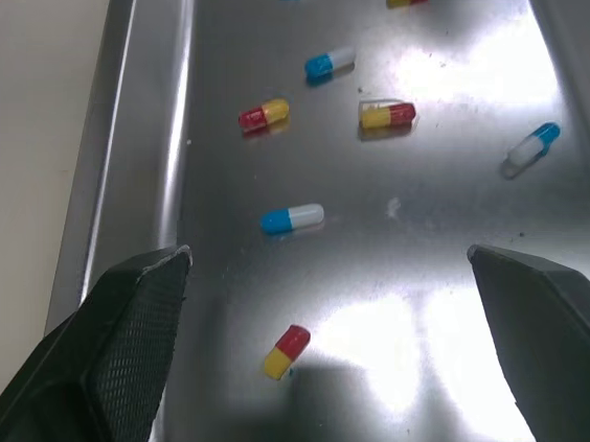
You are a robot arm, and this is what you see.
Query: I want to know how far the red-yellow capsule at column 285, row 352 is from the camera.
A: 19.3 cm
B: 12.8 cm
C: 8.5 cm
D: 5.7 cm
Result: B
Query: Kindly provide the distance between the red-yellow capsule at column 285, row 352 and pixel column 519, row 48.
A: 57.5 cm
B: 29.7 cm
C: 15.3 cm
D: 111.3 cm
Result: C
Query: How far does the camera sit from pixel column 353, row 399?
A: 5.9 cm
B: 12.2 cm
Result: B
Query: Length of the straight line joining pixel column 455, row 406 and pixel column 353, row 399?
A: 3.0 cm
B: 4.2 cm
Result: A
Query: is pixel column 519, row 48 further away than 10 cm from cam
A: No
B: Yes
Result: B
Query: What is the depth value of pixel column 455, row 406?
A: 20.4 cm
B: 11.8 cm
C: 35.2 cm
Result: B
